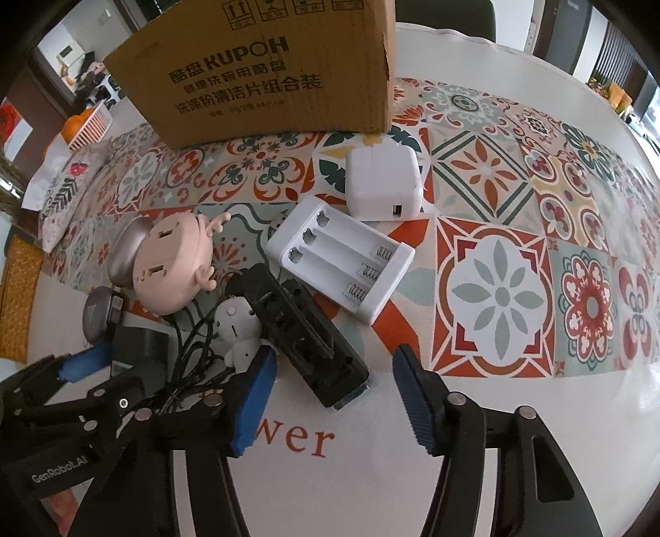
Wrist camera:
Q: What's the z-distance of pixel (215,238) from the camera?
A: 169 millimetres or so.
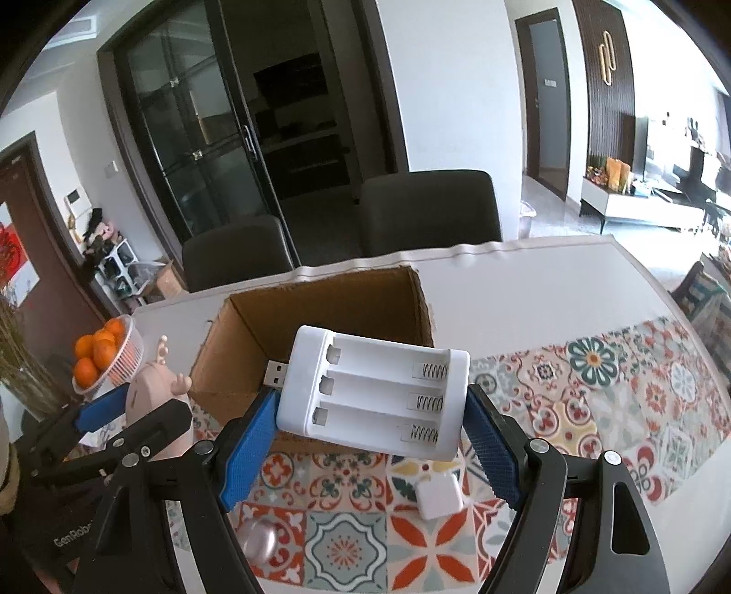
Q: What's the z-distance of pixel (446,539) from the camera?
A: 212 millimetres or so.
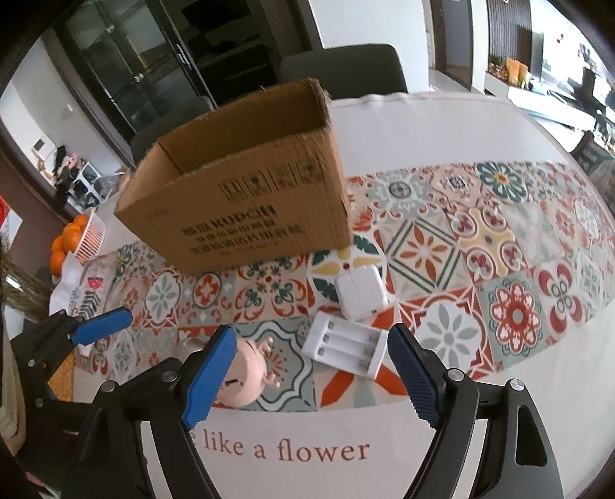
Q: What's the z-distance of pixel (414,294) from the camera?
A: 226 millimetres or so.
